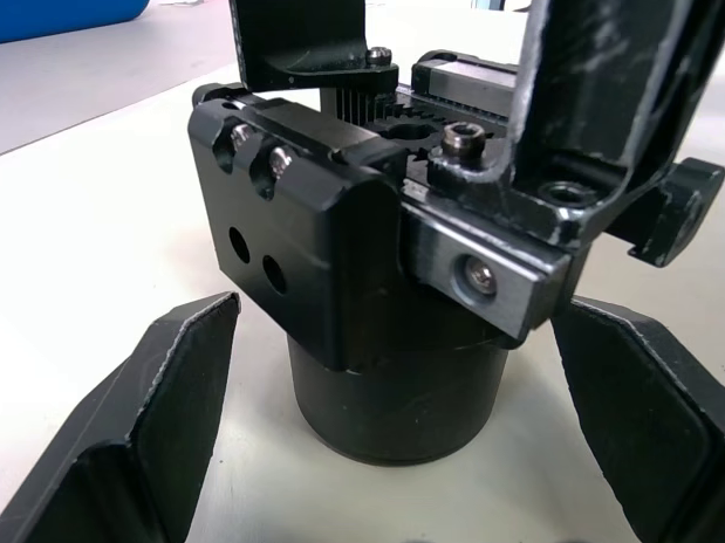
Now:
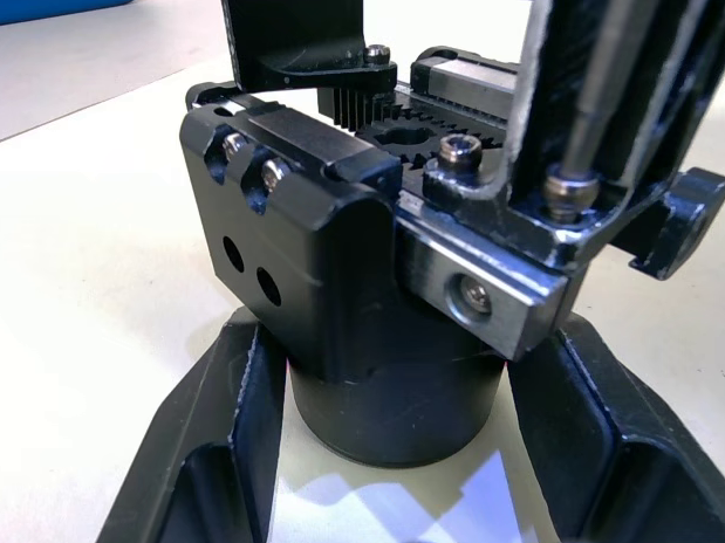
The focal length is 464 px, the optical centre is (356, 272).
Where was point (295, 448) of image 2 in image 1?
[296, 447]
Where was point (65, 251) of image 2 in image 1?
[65, 254]
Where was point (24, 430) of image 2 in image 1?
[19, 430]
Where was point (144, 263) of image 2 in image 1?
[144, 266]
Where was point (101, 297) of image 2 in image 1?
[100, 299]
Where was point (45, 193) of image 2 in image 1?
[47, 200]
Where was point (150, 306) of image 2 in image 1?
[150, 307]
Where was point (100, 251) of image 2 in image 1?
[100, 254]
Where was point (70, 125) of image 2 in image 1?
[74, 135]
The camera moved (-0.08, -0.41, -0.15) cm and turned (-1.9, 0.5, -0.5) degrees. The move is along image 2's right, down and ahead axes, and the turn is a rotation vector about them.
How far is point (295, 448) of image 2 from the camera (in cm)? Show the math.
Same point in image 1: (296, 447)
Lens distortion: small
With the camera's turn undone = (296, 447) rotated by (1.9, -0.5, 0.5) degrees = (291, 429)
Parallax in y = 429 - 448 = -19 px
Pixels from centre = 429 - 272 = 157 px
Depth = (focal length * move down - pixels from centre * move ahead) / parallax = (464 * (-0.41) - 157 * (-0.15)) / (-19) = (-190.24 - (-23.55)) / (-19) = -166.69 / (-19) = 8.8 cm
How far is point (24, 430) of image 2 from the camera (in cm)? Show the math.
Same point in image 1: (19, 430)
Lens distortion: small
With the camera's turn undone = (19, 430) rotated by (1.9, -0.5, 0.5) degrees = (15, 411)
Parallax in y = 411 - 430 = -19 px
Pixels from centre = 411 - 272 = 139 px
Depth = (focal length * move down - pixels from centre * move ahead) / parallax = (464 * (-0.41) - 139 * (-0.15)) / (-19) = (-190.24 - (-20.85)) / (-19) = -169.39 / (-19) = 8.9 cm
